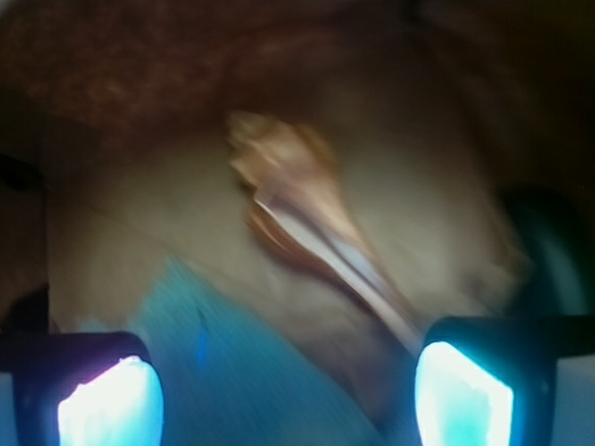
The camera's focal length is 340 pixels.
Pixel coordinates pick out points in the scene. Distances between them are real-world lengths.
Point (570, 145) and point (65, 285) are 167 mm apart.
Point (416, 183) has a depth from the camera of 108 mm.
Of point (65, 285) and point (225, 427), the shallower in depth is point (225, 427).
